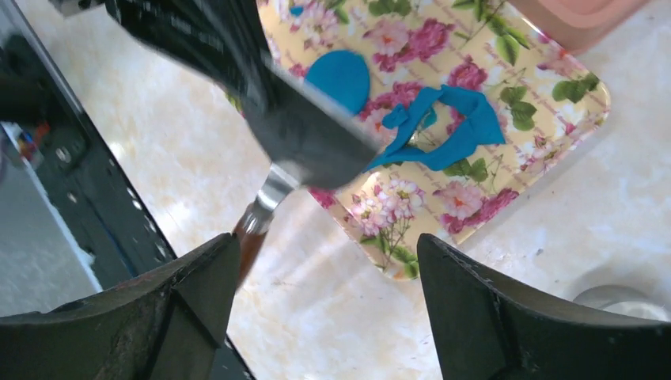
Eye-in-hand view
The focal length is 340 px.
If the photo were read like a map with north at the top, which of the metal scraper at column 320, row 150 or the round blue dumpling wrapper would be further north? the round blue dumpling wrapper
Suppose the metal scraper were placed in the round blue dumpling wrapper's spot. Would it appear smaller in the camera image than it does now? yes
Does the round blue dumpling wrapper fall short of being as far from the camera as the metal scraper? no
